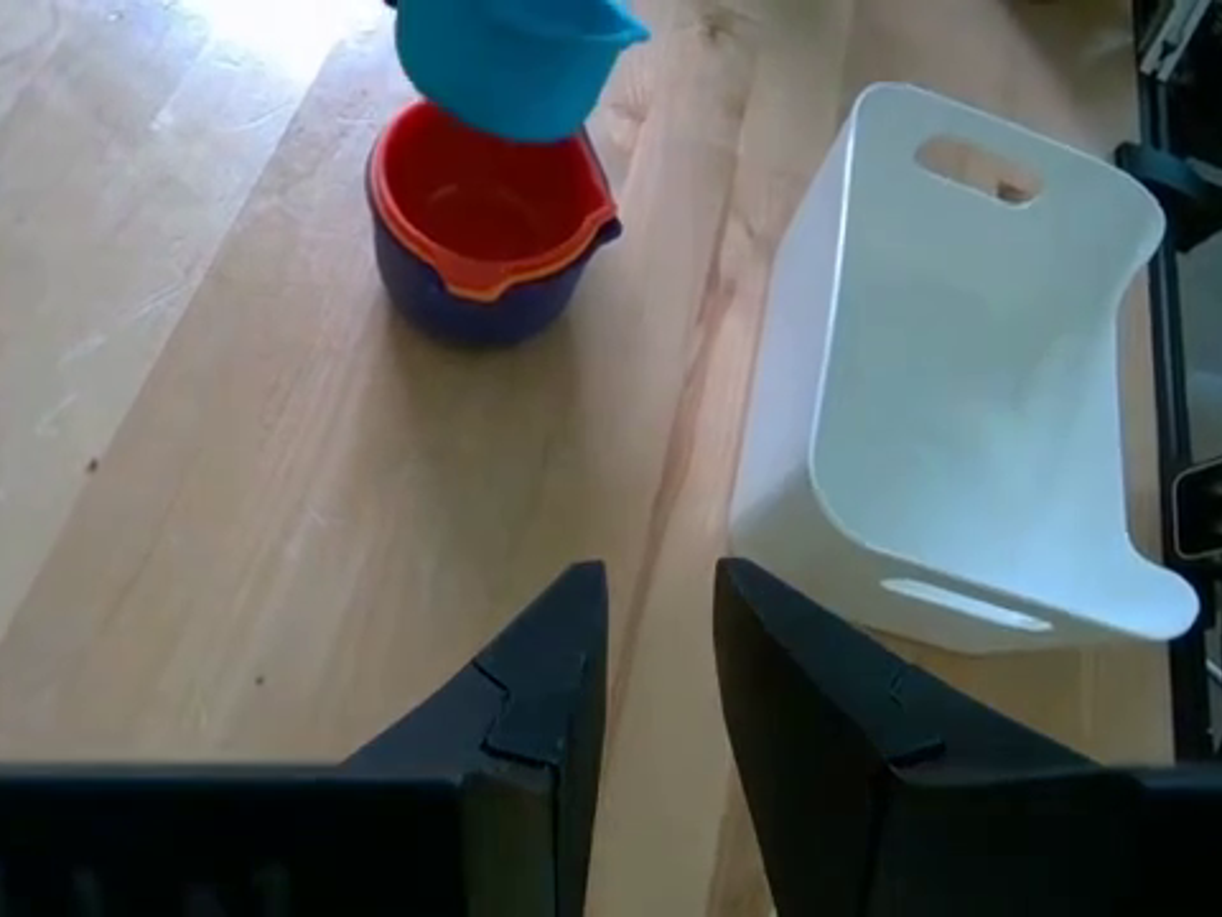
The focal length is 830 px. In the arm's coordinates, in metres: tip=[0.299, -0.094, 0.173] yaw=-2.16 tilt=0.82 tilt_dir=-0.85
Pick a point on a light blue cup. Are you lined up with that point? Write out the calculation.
Light blue cup: pixel (505, 59)
Going straight down, the gripper lands at: (470, 749)
Gap right in the picture: about -0.019 m, after correcting for the viewing angle (in raw pixels, the point is right of the landing spot)
Gap up in the picture: about 0.172 m
Picture right, in the arm's axes = (cos(yaw), sin(yaw)) = (cos(-2.16), sin(-2.16)) = (-0.556, -0.831)
Picture up, in the arm's axes = (-sin(yaw), cos(yaw)) = (0.831, -0.556)
Move = gap right * picture right + gap up * picture up = -0.019 * (-0.556, -0.831) + 0.172 * (0.831, -0.556) = (0.153, -0.080) m
New position = tip + move = (0.299, -0.094) + (0.153, -0.080) = (0.452, -0.174) m
Length of the move = sqrt(0.153^2 + (-0.080)^2) = 0.173 m
Lined up (within 0.02 m)? 0.173 >= 0.02, so no
